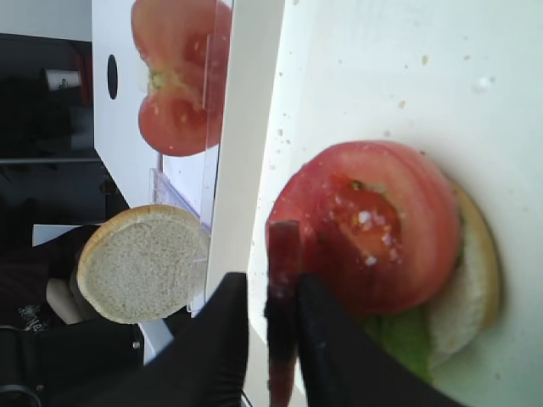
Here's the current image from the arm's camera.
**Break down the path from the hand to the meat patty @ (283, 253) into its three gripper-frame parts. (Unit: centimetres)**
right 0.3 centimeters, up 1.9 centimeters, back 0.3 centimeters

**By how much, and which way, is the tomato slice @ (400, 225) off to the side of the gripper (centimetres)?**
right 3.8 centimeters

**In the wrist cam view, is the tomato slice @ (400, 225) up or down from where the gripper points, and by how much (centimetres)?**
up 2.0 centimeters

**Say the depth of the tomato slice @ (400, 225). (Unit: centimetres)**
12.3 centimeters

